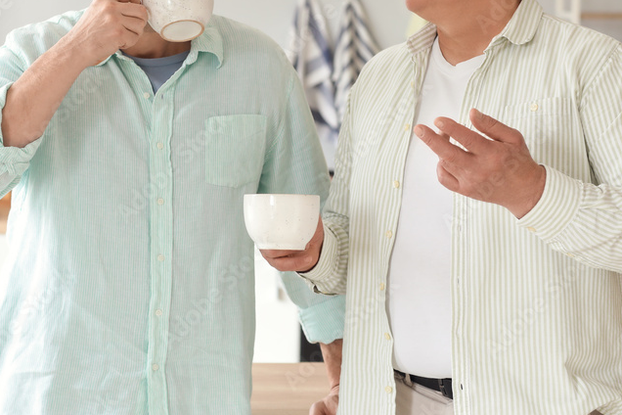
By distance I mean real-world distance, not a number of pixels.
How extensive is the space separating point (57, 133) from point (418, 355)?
0.58 meters

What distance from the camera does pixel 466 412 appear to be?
47.1 inches

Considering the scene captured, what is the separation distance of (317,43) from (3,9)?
1387mm

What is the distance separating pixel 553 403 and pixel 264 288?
2334 mm

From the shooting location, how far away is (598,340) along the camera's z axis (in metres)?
1.20

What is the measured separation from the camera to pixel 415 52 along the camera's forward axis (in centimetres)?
136

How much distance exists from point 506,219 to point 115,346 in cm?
55

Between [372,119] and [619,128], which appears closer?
[619,128]

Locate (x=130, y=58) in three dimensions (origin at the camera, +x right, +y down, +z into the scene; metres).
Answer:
(-0.26, -0.22, 1.29)

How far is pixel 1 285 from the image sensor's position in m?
1.27

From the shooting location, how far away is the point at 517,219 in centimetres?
112

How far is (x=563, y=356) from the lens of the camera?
46.1 inches

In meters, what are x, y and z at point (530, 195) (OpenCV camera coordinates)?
(0.26, -0.01, 1.07)

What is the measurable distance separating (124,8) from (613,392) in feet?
2.64

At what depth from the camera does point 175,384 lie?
48.5 inches

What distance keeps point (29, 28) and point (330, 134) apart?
2757 mm

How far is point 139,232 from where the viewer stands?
4.04 feet

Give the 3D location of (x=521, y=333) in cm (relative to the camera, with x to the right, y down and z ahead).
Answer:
(27, 16, 119)

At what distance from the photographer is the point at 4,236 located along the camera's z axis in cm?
349
